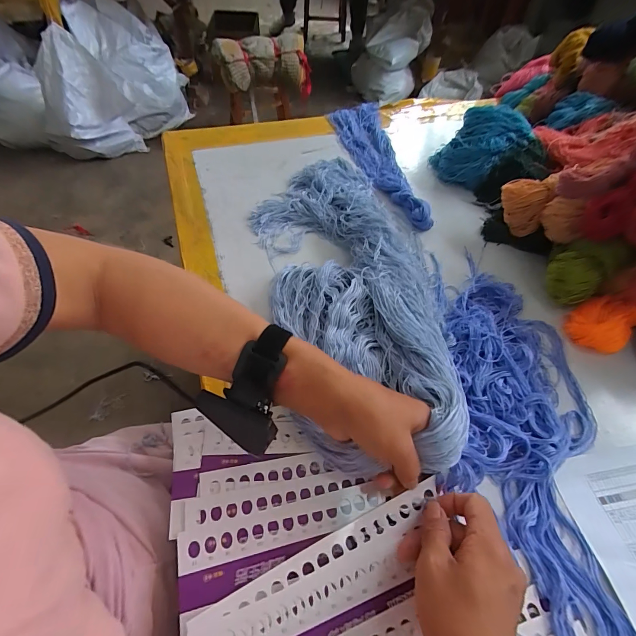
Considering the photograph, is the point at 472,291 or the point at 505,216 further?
the point at 505,216

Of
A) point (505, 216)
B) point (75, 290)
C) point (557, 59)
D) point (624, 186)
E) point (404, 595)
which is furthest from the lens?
point (557, 59)

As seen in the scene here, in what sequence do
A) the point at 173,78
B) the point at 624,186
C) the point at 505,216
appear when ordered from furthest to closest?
the point at 173,78 > the point at 505,216 > the point at 624,186

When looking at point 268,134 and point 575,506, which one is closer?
point 575,506

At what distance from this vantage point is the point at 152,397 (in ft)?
3.571

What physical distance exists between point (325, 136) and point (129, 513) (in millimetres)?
702

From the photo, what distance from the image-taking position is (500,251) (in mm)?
541

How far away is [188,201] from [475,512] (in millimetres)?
565

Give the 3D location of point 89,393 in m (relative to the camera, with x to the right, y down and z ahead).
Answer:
(-0.699, 0.230, 1.056)

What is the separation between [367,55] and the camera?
1995mm

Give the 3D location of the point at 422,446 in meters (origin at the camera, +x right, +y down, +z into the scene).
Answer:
(0.087, 0.106, 0.284)

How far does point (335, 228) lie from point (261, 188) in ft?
0.588

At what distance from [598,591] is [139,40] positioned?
8.077 ft

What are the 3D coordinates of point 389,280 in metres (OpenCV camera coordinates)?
(0.085, -0.045, 0.413)

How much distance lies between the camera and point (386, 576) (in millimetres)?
286

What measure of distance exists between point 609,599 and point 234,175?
720 mm

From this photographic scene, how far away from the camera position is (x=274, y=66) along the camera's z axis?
154.7 cm

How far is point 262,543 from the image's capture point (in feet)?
0.979

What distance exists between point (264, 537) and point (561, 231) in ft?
1.726

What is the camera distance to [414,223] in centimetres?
55.6

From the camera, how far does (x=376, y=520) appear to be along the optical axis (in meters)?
0.300

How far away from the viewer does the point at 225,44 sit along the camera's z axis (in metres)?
1.485

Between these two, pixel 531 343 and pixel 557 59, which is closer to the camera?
pixel 531 343
